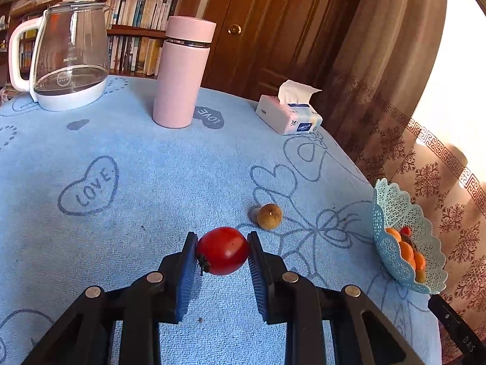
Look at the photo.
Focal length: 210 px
The estimated width of the cherry tomato is 3 centimetres.
The range from the camera to the brown door is 90 centimetres.
Of the cherry tomato and the blue tablecloth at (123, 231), the more distant from the viewpoint is the blue tablecloth.
Of the two, the small tan longan and the tissue pack, the farther is the tissue pack.
Measured from the camera, the pink insulated bottle is 24 centimetres away.
The real-world width of the small tan longan is close to 3 centimetres.
